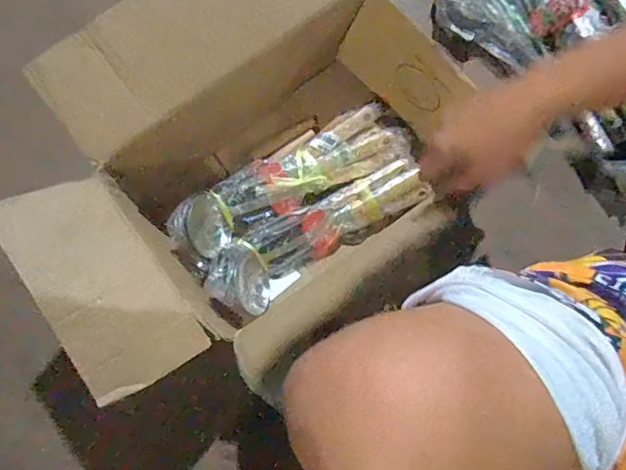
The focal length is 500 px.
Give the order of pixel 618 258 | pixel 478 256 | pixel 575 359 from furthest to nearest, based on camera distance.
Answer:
pixel 478 256 > pixel 618 258 > pixel 575 359

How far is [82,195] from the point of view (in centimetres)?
58.5

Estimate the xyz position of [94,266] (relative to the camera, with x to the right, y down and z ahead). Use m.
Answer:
(-0.239, 0.035, 0.547)

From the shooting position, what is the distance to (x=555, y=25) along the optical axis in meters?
0.72

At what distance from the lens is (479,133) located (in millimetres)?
431

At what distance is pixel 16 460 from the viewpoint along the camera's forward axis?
0.73 meters

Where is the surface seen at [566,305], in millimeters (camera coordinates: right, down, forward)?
(156, 43, 307)

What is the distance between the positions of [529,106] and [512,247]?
1.231 ft

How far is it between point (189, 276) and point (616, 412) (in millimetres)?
503

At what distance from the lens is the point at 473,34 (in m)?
0.77

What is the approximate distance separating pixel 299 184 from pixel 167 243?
197 millimetres

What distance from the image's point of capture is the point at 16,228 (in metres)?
0.53

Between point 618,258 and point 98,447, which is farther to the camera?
point 98,447

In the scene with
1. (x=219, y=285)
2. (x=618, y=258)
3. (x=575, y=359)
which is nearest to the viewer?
(x=575, y=359)

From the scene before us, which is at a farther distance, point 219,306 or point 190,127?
point 190,127

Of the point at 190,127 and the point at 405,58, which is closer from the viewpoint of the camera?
the point at 405,58

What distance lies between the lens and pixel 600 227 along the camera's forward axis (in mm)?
749

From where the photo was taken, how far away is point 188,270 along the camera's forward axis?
2.206 ft

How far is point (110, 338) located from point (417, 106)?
0.50 meters

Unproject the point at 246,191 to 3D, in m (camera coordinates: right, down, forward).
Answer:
(-0.095, -0.063, 0.718)

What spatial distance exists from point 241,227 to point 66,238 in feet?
0.80

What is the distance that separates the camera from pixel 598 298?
32.8cm

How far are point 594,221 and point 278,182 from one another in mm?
478
